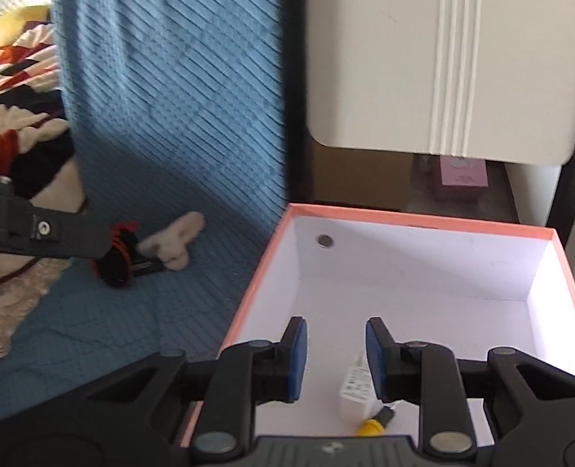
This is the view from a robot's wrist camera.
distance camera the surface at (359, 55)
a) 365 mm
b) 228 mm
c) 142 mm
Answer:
a)
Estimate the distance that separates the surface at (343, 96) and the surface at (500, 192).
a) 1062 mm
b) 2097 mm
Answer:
a)
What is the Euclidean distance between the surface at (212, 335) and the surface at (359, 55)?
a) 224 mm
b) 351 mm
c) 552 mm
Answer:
b)
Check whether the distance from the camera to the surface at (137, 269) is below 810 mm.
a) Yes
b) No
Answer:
a)
